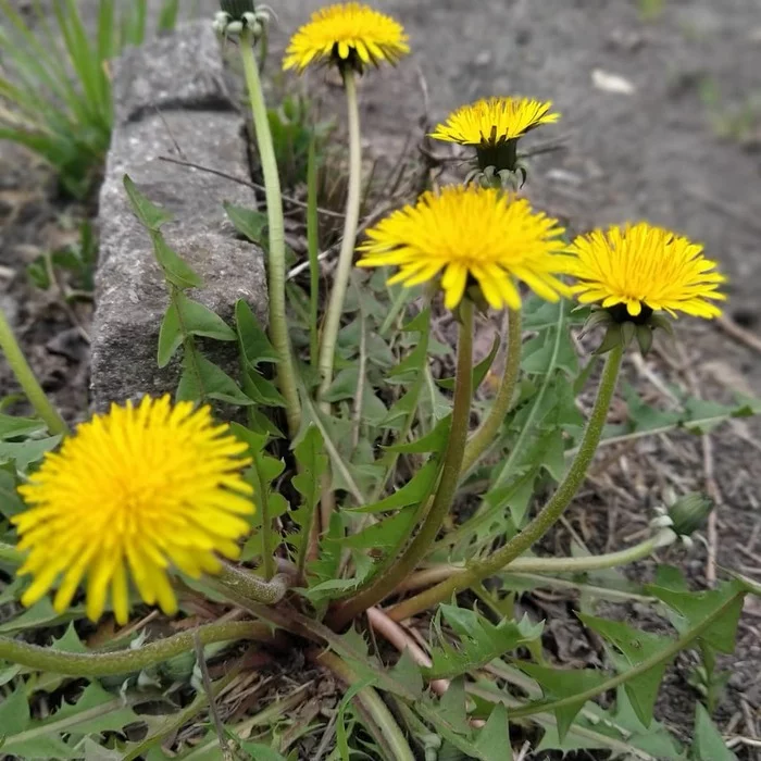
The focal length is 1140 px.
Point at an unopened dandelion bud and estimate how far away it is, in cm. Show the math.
Pixel: (689, 513)
Endpoints: (674, 529), (706, 497)
Span in the image = √((706 - 674)² + (529 - 497)²) = 45 px
Actual span ≈ 1.3 cm
Distance = focal length · actual span / span in the image = 1140 · 1.3 / 45 = 32.9 cm
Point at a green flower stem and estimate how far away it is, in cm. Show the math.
Pixel: (276, 234)
Endpoints: (247, 28), (292, 433)
Span in the image = √((292 - 247)² + (433 - 28)²) = 407 px
Actual span ≈ 12.9 cm
Distance = focal length · actual span / span in the image = 1140 · 12.9 / 407 = 36.1 cm
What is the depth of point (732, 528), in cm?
40.5
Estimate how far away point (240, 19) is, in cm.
36.5
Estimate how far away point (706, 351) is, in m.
0.504
